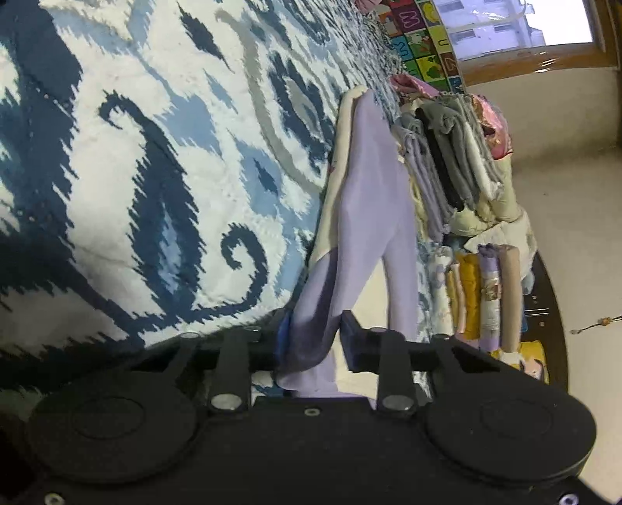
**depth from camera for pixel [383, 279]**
27.9 cm or so.

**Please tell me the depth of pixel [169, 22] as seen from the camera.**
Maybe 9.6 cm.

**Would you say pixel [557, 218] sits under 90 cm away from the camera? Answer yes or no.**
No

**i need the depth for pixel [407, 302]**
Maybe 29.9 cm.

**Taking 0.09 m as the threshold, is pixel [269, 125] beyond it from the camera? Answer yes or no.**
Yes

